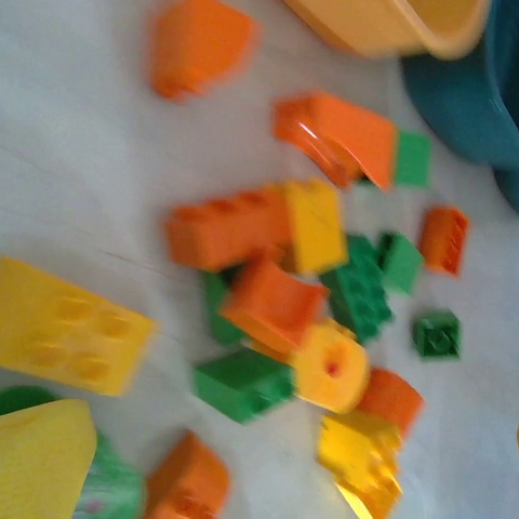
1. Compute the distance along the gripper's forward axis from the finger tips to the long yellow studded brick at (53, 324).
It's 48 millimeters.
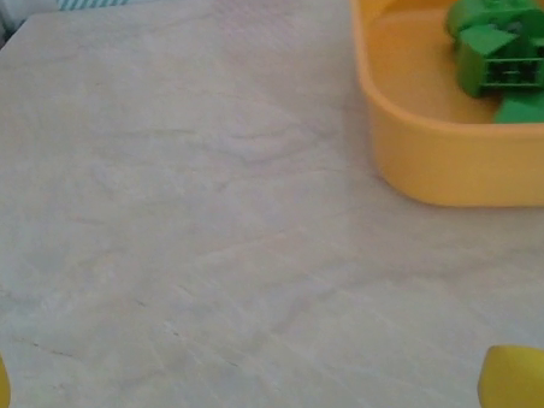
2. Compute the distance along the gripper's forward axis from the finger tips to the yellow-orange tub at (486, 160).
It's 132 millimeters.
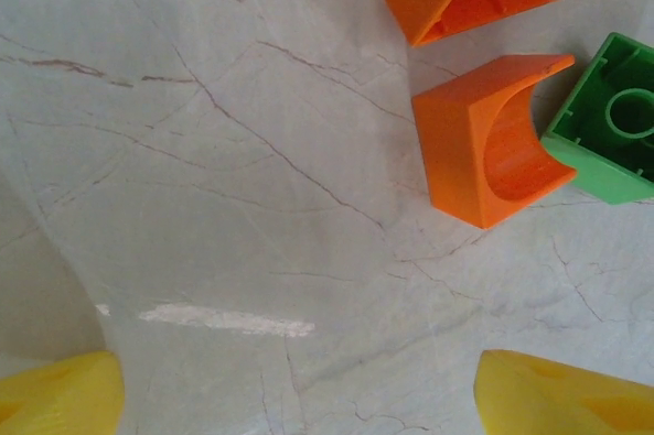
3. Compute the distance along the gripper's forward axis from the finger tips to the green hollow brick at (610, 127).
It's 40 millimeters.
